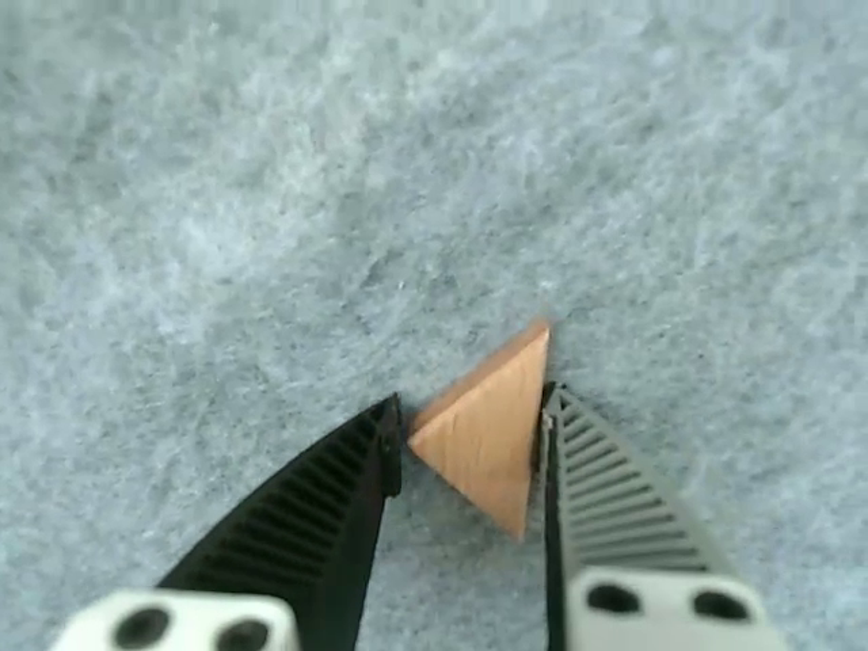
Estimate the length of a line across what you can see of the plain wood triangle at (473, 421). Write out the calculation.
True size ≈ 2.2 cm
Endpoints: (419, 414), (534, 429)
Size in pixels = √((534 − 419)² + (429 − 414)²) = 116 px
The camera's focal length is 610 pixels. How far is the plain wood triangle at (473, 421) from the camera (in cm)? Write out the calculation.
Distance = focal length × true size / size in pixels = 610 × 2.2 / 116 = 11.6 cm
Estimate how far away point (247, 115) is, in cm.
8.9
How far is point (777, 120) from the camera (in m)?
0.10
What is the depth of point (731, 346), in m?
0.12
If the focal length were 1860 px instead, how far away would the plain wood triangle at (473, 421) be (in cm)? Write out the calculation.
Distance = focal length × true size / size in pixels = 1860 × 2.2 / 116 = 35.3 cm
